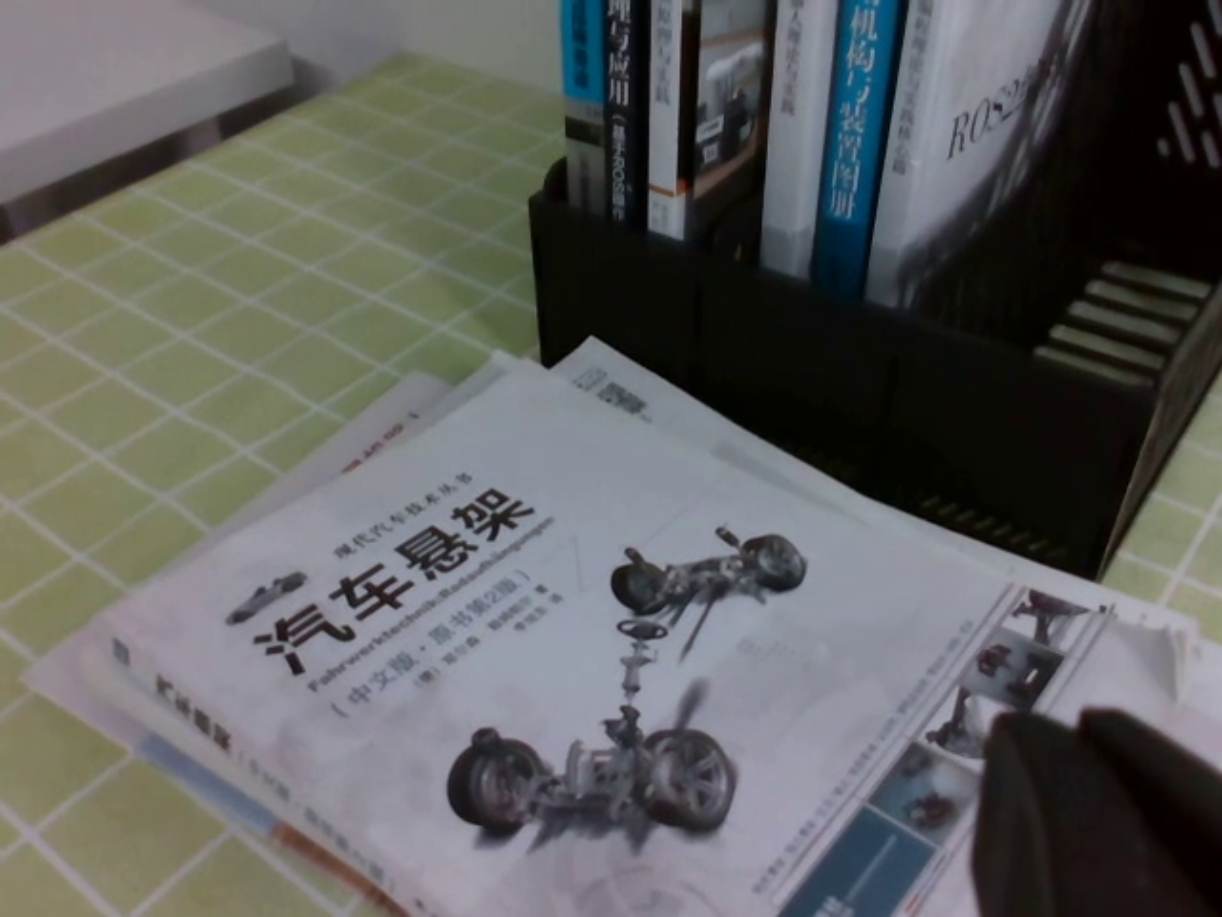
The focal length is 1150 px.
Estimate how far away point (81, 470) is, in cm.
47.7
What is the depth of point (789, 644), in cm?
33.4
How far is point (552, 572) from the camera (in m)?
0.356
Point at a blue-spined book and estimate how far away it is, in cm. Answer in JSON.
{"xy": [863, 161], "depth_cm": 43.0}
